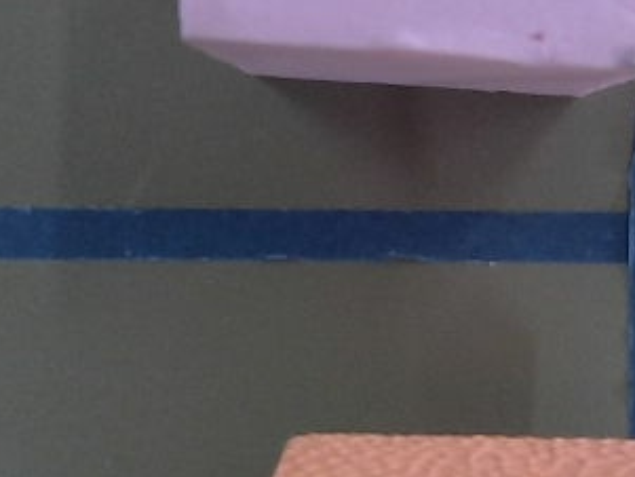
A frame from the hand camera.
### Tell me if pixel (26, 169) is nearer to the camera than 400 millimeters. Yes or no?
Yes

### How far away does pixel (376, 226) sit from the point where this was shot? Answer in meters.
0.185 meters

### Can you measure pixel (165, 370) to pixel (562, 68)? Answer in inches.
4.0 inches

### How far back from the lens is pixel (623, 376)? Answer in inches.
7.2 inches

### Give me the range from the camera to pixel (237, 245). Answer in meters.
0.188 meters

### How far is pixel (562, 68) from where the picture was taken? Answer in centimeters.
12.3 centimeters

